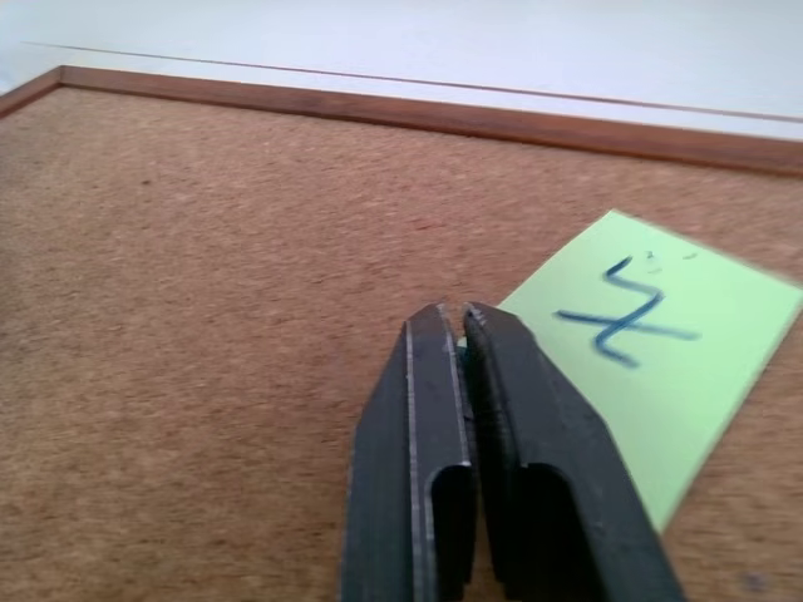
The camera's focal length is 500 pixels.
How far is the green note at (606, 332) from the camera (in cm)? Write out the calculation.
True size ≈ 5.2 cm
Endpoints: (525, 281), (734, 412)
Size in the image = √((734 − 525)² + (412 − 281)²) = 247 px
Distance = focal length × true size ÷ size in the image = 500 × 5.2 ÷ 247 = 10.5 cm
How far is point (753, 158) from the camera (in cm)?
14.8
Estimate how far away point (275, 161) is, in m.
0.177
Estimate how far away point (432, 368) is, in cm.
7.6
